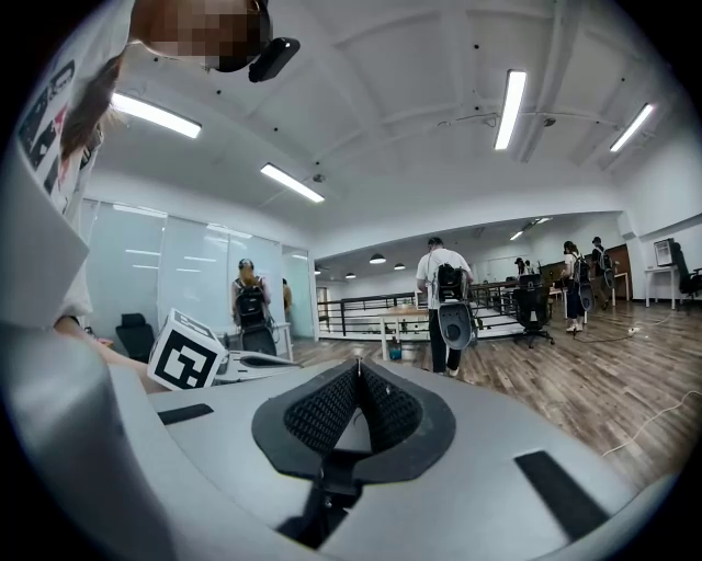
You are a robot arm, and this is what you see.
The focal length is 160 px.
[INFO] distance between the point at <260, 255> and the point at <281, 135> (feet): 7
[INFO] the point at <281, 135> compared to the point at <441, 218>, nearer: point at <281, 135>
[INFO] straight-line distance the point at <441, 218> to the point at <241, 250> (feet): 12
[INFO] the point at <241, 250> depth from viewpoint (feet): 8
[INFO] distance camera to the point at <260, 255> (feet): 10
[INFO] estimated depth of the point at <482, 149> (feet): 8
